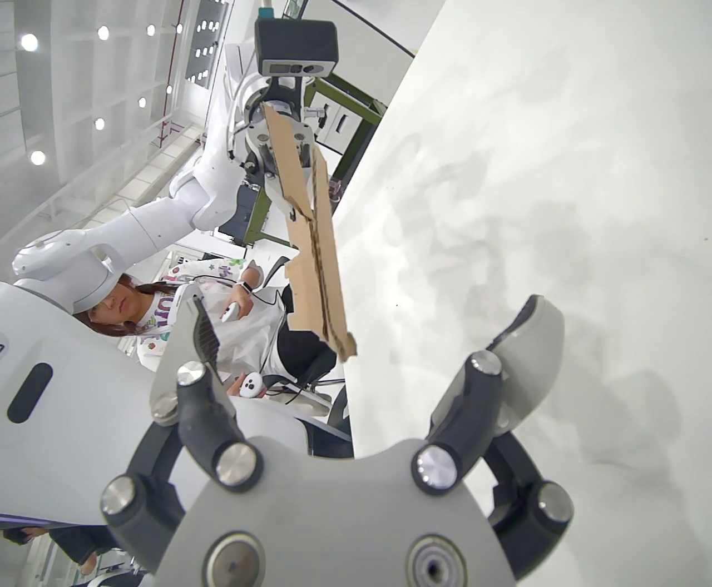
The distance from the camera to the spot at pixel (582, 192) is 19 centimetres.
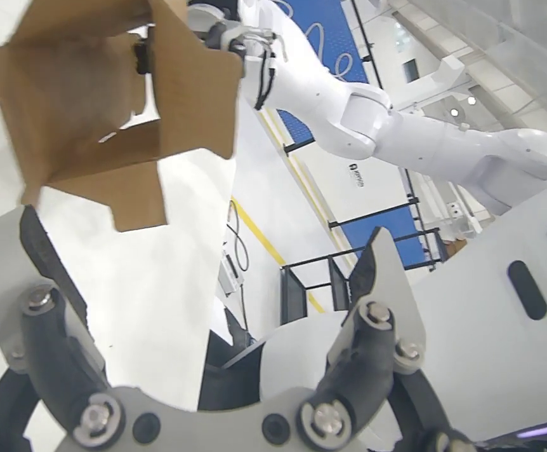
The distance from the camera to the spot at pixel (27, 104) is 13 centimetres.
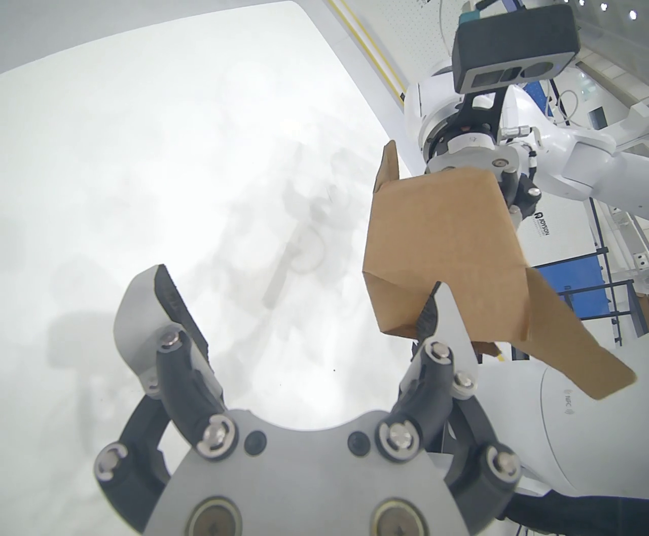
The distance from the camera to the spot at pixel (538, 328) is 11 centimetres.
